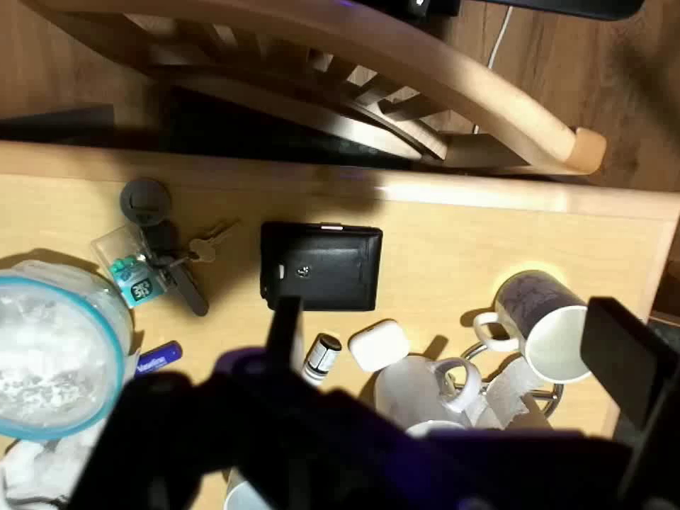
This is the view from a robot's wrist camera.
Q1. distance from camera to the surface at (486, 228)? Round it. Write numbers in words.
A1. Fifty-three centimetres.

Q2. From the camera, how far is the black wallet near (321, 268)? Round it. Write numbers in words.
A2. Fifty-one centimetres.

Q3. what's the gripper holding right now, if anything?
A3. it doesn't look like it's holding anything, though the dark gripper blocks some of the view.

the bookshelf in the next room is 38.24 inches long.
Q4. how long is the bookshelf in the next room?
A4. it's 38.24 inches long.

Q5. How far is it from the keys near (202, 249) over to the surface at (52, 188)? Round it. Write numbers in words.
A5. Fifteen centimetres.

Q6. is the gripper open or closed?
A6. it looks open, with its dark fingers spread apart.

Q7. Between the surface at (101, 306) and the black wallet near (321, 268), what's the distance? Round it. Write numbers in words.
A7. Twenty centimetres.

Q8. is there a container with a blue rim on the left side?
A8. yes, there's a clear container with a blue rim at the left edge.

